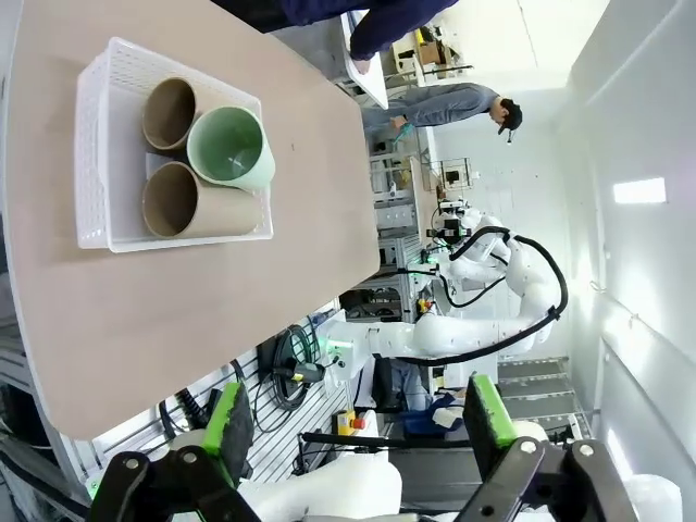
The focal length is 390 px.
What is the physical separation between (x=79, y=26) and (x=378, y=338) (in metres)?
1.062

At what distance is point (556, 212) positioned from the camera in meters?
4.484

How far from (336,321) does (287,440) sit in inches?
17.10

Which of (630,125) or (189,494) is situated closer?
(189,494)

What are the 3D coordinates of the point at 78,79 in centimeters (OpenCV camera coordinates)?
(-28.7, -20.0, 31.7)

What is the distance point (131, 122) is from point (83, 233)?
0.495 ft

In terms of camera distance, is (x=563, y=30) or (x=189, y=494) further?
(x=563, y=30)

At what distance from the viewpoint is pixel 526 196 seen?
4566 mm

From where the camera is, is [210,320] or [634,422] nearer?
[210,320]

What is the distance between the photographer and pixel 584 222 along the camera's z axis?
3.961 m

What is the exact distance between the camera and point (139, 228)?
16.18 inches

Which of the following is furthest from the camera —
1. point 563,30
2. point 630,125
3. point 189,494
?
point 563,30

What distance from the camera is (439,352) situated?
1088 millimetres

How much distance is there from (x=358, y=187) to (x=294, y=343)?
1.591ft

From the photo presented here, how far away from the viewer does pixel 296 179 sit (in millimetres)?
785

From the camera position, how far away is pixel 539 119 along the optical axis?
4283 millimetres

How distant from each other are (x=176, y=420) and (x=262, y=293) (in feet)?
0.867

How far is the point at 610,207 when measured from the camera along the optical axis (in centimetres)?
324.5

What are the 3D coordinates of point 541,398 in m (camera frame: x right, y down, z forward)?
(2.439, 1.662, 4.364)

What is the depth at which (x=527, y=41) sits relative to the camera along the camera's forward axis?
12.595ft

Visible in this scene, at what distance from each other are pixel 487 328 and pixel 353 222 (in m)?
0.484

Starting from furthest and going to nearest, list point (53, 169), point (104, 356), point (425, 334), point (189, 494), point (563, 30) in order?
point (563, 30) → point (425, 334) → point (104, 356) → point (53, 169) → point (189, 494)

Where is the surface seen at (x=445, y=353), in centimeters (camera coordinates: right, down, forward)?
(28.0, 25.0, 108.8)
